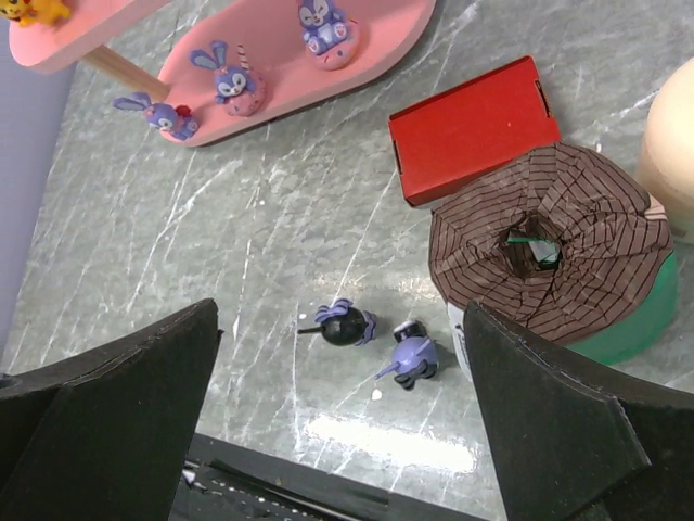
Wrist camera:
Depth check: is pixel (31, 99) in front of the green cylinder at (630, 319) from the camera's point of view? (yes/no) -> no
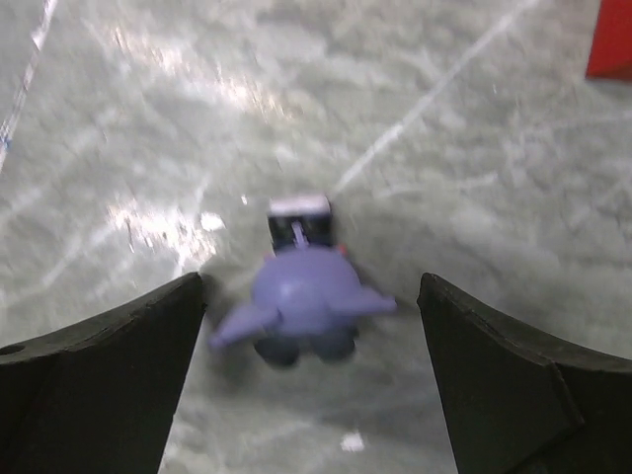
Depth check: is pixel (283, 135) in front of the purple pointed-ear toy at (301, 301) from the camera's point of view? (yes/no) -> no
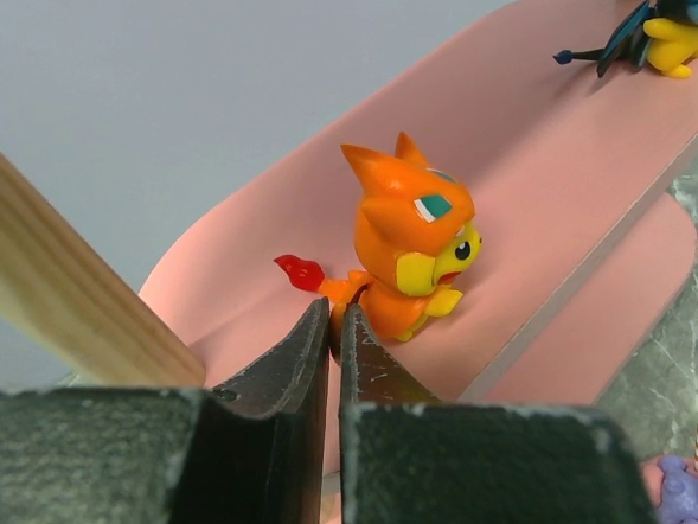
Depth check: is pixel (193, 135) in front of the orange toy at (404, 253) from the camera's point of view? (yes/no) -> no
